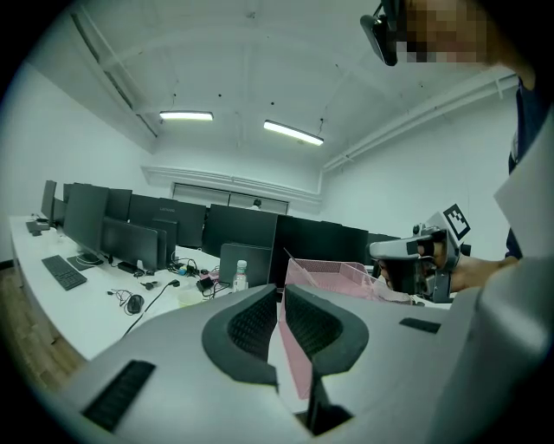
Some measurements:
(1) What is the distance between the camera and the spot at (299, 139)? Round it. Say it as you would aloud.
Solution: two hundred fifty-six centimetres
(2) What is the distance between the camera and the spot at (268, 277)? Round it. Say it as you would aloud.
Solution: fifty-one centimetres
(3) What is the distance between the camera and the spot at (356, 133)? Round it. Say it as you would aloud.
Solution: two hundred thirty-four centimetres
(4) What is the distance between the camera and the spot at (334, 147)? Round it. Say it as you would aloud.
Solution: three hundred two centimetres
